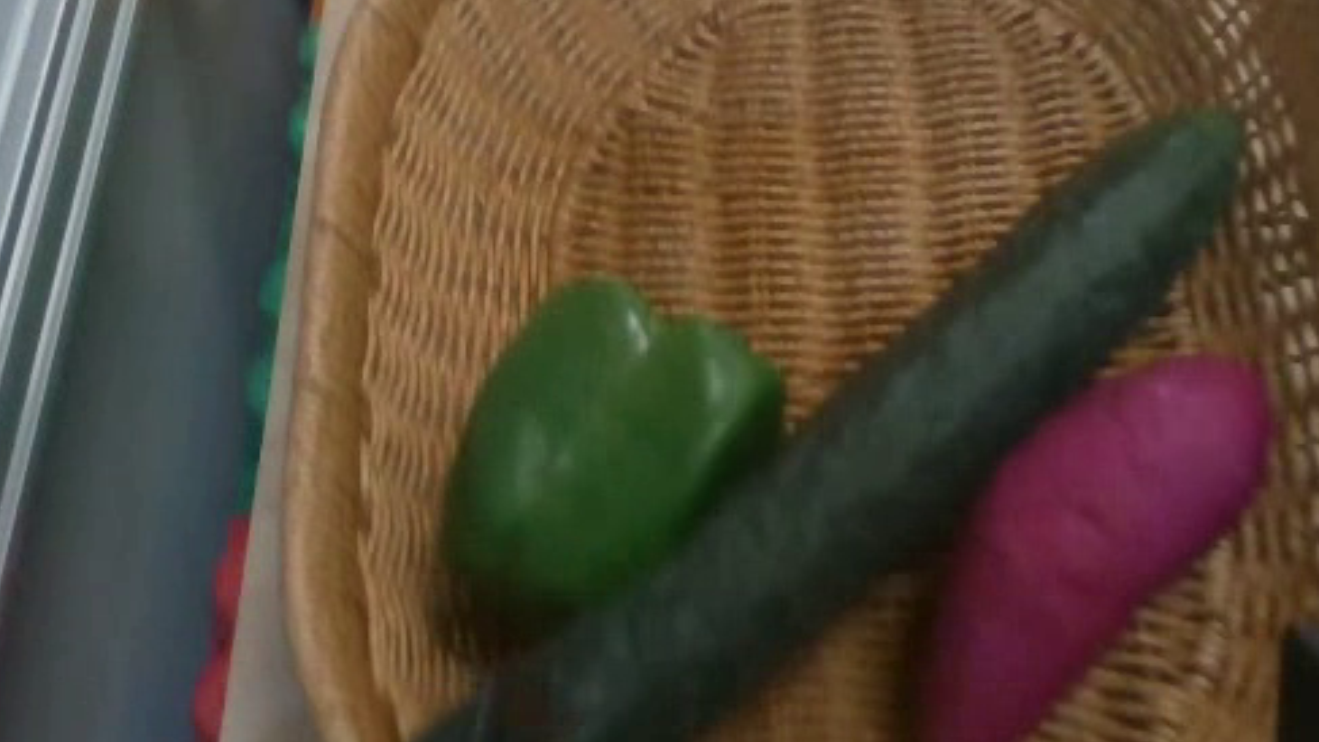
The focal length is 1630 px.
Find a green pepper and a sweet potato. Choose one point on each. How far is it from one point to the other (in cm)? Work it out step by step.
Green pepper: pixel (616, 415), depth ≈ 36.6 cm
Sweet potato: pixel (1144, 469), depth ≈ 34.9 cm
Gap in the image plane ≈ 11.2 cm
Depth gap = 36.6 - 34.9 = 1.7 cm
Straight-line distance = sqrt(gap in the image plane^2 + depth gap^2) = sqrt(11.2^2 + 1.7^2) = 11.3 cm
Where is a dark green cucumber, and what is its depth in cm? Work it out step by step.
Location: (881, 475)
Opposite edges: (839, 390), (955, 522)
Span in pixels = sqrt((955 - 839)^2 + (522 - 390)^2) = 176 px
Physical span ≈ 4.2 cm
Depth = focal length * physical span / span in pixels = 1630 * 4.2 / 176 = 38.9 cm
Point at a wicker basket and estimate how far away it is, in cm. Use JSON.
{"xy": [748, 44], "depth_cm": 48.8}
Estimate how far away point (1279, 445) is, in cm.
38.3
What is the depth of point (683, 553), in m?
0.347
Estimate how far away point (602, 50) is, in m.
0.492
